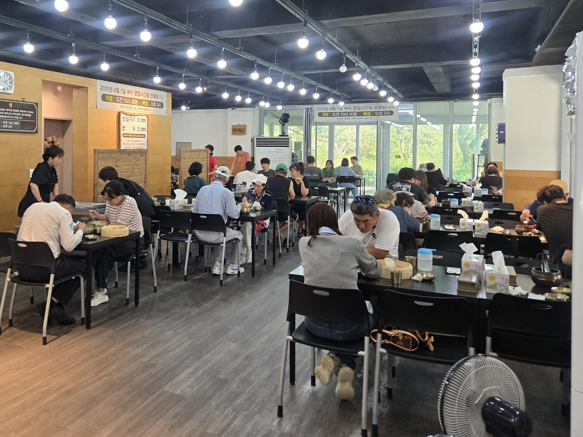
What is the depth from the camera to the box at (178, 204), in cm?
537.3
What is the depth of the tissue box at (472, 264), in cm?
266.0
